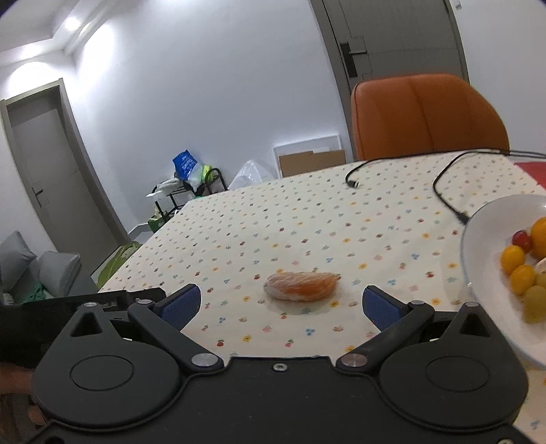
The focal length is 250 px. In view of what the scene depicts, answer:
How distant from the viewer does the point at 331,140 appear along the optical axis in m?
1.596

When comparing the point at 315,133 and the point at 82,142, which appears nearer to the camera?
the point at 315,133

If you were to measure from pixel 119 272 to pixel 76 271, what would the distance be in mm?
1259

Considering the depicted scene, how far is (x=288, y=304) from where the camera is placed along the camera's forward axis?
231mm

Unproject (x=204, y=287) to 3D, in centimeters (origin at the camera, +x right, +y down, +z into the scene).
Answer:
(-9.1, 7.2, 29.0)

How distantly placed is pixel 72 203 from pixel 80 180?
0.263m

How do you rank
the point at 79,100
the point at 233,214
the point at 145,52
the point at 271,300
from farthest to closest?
1. the point at 79,100
2. the point at 145,52
3. the point at 233,214
4. the point at 271,300

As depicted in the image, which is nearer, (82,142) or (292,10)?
(292,10)

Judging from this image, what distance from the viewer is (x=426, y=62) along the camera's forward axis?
1.140 metres

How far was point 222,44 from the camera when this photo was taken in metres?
1.403

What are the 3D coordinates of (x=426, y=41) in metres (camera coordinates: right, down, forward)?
(0.891, -1.133, 1.064)

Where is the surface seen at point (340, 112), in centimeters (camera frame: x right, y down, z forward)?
(38.4, -73.5, 150.1)

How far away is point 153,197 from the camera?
196.4 cm

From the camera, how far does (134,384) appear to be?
0.042 meters

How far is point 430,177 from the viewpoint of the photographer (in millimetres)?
354

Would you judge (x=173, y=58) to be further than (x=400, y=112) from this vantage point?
Yes

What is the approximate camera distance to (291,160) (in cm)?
170.0

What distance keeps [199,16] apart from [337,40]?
1.006 metres

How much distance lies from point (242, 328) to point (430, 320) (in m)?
0.181

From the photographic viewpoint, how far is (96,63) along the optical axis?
1627 mm

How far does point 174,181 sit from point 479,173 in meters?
2.021

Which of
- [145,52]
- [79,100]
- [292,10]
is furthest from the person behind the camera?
[79,100]

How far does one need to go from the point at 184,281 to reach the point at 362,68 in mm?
1563
